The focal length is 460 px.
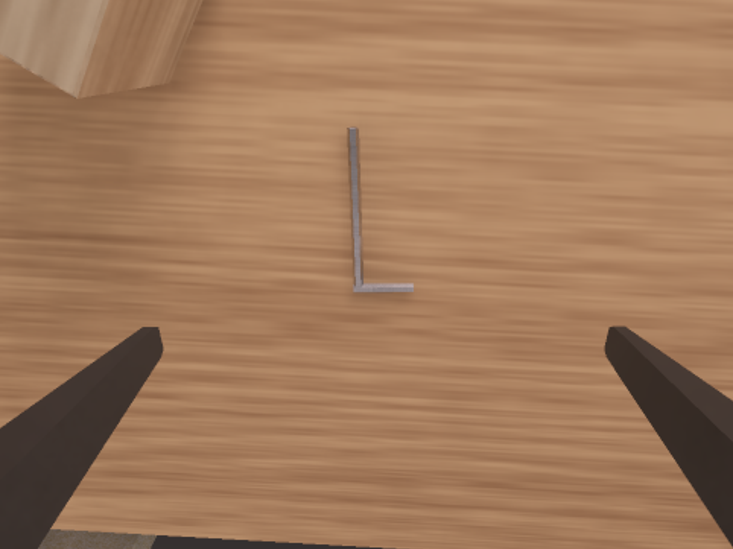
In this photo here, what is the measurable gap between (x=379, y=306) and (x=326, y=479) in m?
0.103

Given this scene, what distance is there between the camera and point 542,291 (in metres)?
0.176

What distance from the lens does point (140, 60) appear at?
0.121 m

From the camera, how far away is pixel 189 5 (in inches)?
5.09

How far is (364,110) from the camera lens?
14.9 centimetres

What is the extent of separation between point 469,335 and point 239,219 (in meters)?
0.101

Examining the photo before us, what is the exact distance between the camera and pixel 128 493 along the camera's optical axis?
239mm

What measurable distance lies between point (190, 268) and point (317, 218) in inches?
2.15

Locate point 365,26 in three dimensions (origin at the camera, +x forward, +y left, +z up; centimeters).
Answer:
(13.7, 0.0, 7.6)

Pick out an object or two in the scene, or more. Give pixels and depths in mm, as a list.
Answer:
- hex key [358,224]: 163 mm

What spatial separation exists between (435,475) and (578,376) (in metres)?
0.084

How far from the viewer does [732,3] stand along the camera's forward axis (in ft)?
0.428

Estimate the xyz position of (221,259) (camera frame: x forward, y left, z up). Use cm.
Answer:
(17.6, 5.6, 0.6)

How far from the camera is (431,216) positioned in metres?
0.164

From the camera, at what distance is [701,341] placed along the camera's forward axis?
183 millimetres
